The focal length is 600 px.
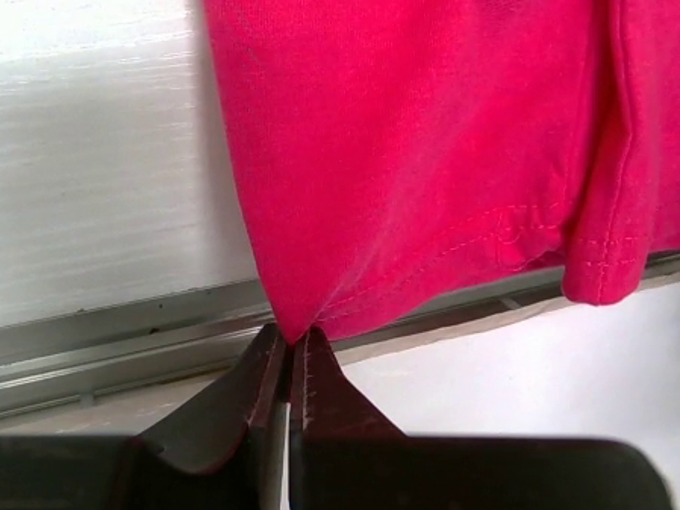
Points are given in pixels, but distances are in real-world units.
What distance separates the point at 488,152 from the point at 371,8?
5.0 centimetres

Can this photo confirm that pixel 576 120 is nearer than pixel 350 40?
No

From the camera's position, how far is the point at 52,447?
33 millimetres

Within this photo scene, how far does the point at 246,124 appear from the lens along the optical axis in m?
0.12

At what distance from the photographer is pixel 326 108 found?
127mm

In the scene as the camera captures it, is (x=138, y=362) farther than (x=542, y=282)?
No

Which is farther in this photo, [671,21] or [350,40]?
[671,21]

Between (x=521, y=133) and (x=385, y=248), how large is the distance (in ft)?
0.15

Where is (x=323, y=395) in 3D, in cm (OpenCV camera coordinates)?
(-0.3, 2.3, 9.6)

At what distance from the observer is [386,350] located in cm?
18.6

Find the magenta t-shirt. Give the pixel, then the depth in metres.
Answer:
(447, 100), 0.138 metres

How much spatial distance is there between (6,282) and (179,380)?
0.178 feet

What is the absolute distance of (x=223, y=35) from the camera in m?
0.12

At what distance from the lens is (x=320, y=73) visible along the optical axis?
0.12 m

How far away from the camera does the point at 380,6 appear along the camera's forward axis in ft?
0.41

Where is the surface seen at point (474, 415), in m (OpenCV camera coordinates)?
(0.049, 0.059, 0.217)

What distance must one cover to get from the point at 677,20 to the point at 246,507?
0.530ft

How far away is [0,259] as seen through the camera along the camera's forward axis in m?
0.13
